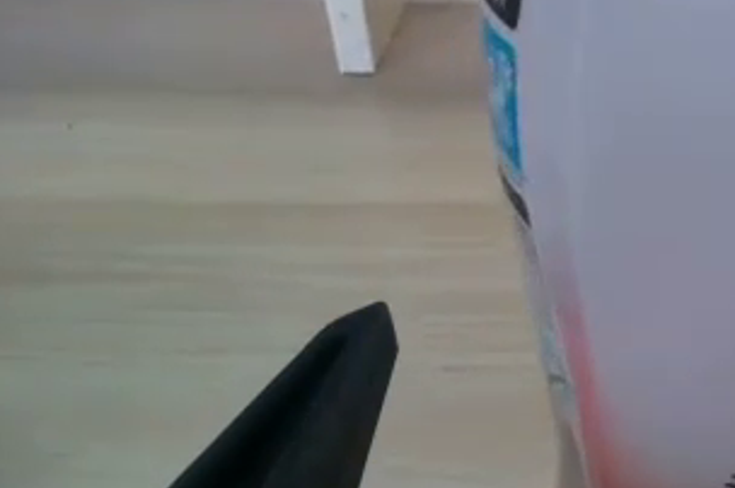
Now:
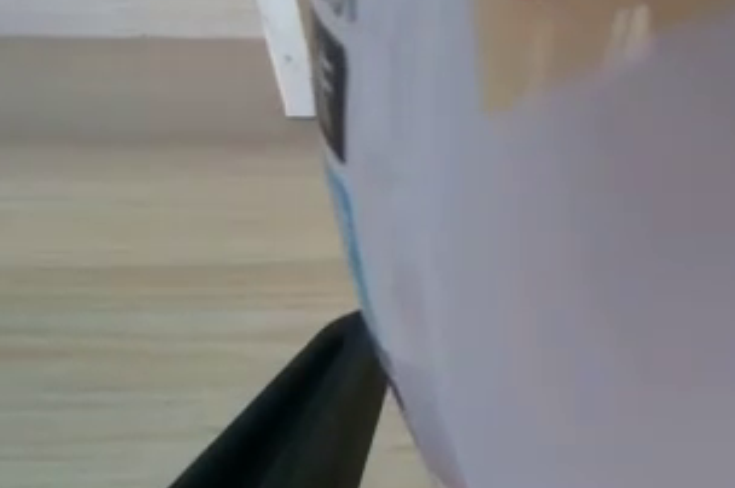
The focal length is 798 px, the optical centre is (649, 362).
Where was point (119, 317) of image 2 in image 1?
[193, 246]
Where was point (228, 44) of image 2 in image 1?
[286, 3]
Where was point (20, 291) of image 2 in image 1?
[103, 220]
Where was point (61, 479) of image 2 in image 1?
[148, 382]
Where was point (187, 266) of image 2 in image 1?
[252, 204]
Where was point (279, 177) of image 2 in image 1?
[334, 126]
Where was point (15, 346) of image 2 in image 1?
[101, 268]
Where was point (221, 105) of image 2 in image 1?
[279, 59]
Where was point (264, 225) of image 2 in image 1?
[322, 169]
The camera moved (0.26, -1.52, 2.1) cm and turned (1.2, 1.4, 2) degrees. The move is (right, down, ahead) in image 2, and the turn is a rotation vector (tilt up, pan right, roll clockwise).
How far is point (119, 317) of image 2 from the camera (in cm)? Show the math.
Match in image 1: (193, 246)
Lens distortion: small
Corrected for the turn = (193, 246) rotated by (-1.2, -1.4, -2) degrees = (164, 278)
Parallax in x = 164 - 119 = 45 px
Pixels from centre = 164 - 649 = -485 px
Depth = (focal length · move right - pixels from centre · move ahead) / parallax = (798 · 0.26 - (-485) · 2.1) / 45 = (207.48 - (-1018.5)) / 45 = 1225.98 / 45 = 27.2 cm
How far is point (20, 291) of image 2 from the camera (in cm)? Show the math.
Match in image 1: (103, 220)
Lens distortion: small
Corrected for the turn = (103, 220) rotated by (-1.2, -1.4, -2) degrees = (71, 255)
Parallax in x = 71 - 20 = 51 px
Pixels from centre = 71 - 649 = -578 px
Depth = (focal length · move right - pixels from centre · move ahead) / parallax = (798 · 0.26 - (-578) · 2.1) / 51 = (207.48 - (-1213.8)) / 51 = 1421.28 / 51 = 27.9 cm
